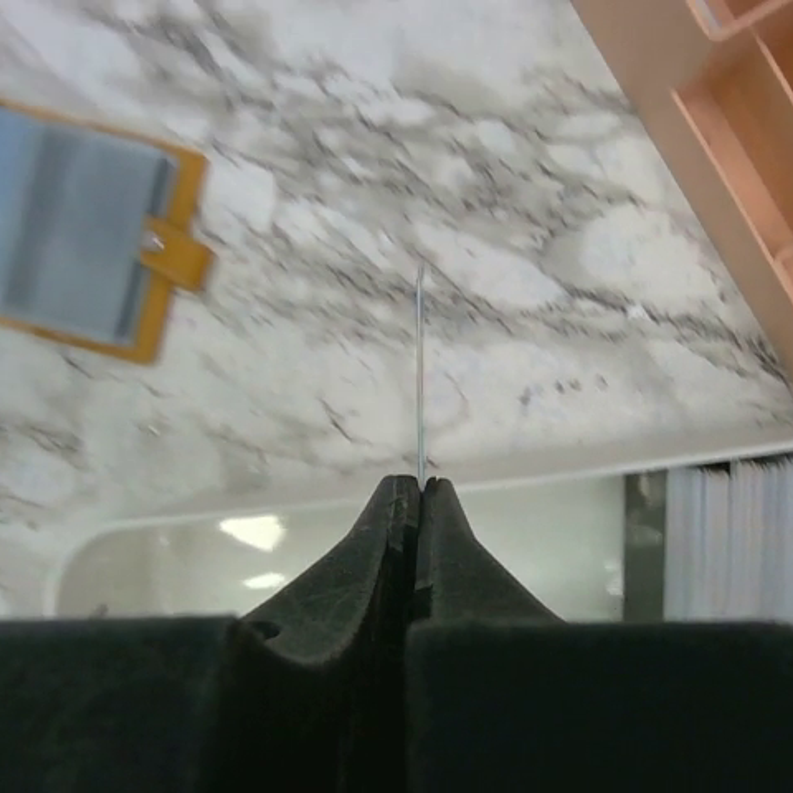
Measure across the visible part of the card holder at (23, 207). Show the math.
Actual span: about 10.1 cm
Edges: (5, 324), (60, 116)
Span in the image = sqrt((60 - 5)^2 + (324 - 116)^2) = 215 px
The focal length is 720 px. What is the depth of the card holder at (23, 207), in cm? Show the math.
Depth = focal length * actual span / span in the image = 720 * 10.1 / 215 = 33.8 cm
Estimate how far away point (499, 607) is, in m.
0.080
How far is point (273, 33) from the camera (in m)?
0.335
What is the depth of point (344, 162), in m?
0.336
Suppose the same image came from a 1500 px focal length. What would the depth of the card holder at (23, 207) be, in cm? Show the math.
Depth = focal length * actual span / span in the image = 1500 * 10.1 / 215 = 70.5 cm
